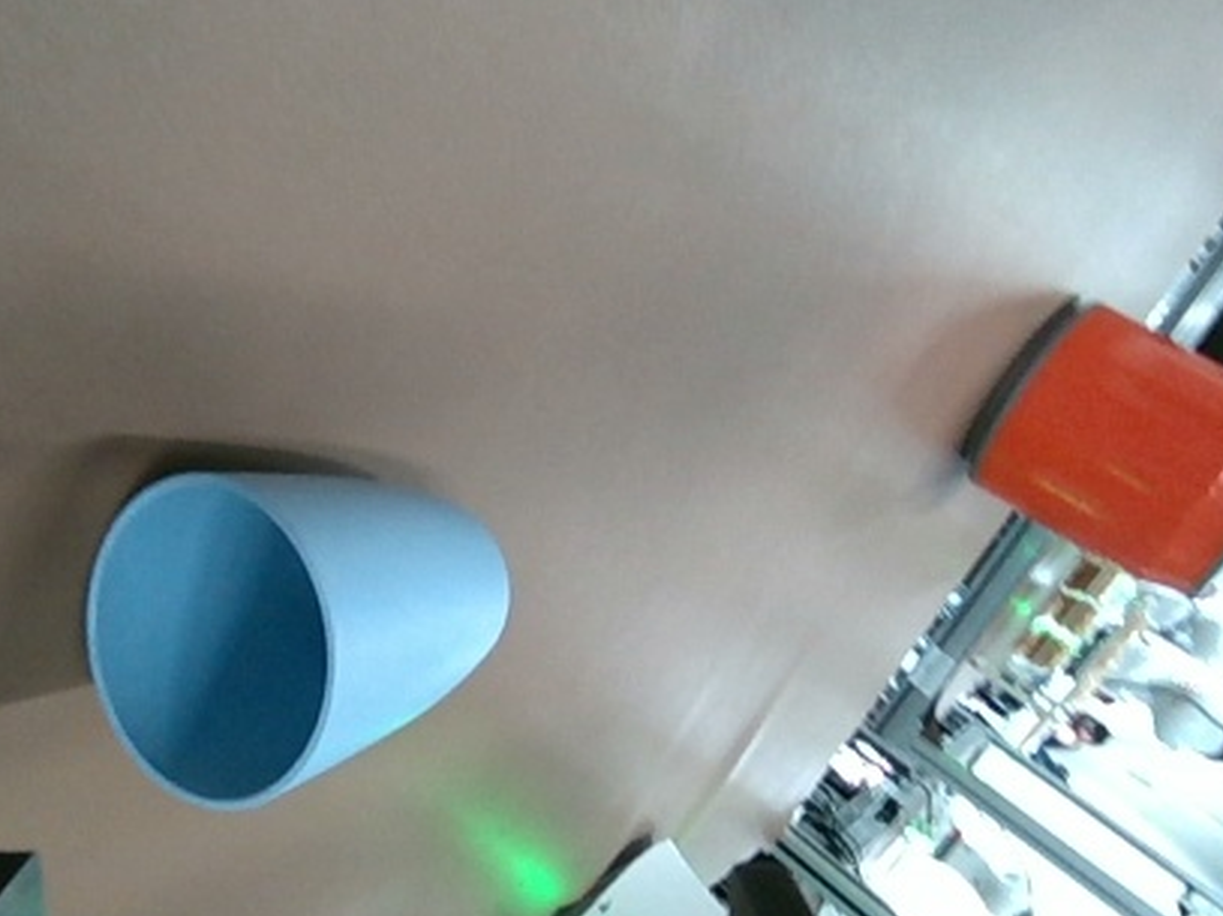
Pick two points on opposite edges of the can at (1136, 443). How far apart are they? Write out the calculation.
Real size ≈ 17.4 cm
Edge pixels: (1078, 544), (1190, 353)
Size in the image = √((1190 − 1078)² + (544 − 353)²) = 221 px
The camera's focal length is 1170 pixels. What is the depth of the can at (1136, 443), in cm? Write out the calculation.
Distance = focal length × real size ÷ size in the image = 1170 × 17.4 ÷ 221 = 92.1 cm
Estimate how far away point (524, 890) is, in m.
0.77
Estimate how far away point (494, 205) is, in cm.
32.1
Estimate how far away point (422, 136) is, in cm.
28.5
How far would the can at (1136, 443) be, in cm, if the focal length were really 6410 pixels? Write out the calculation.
Distance = focal length × real size ÷ size in the image = 6410 × 17.4 ÷ 221 = 504.7 cm
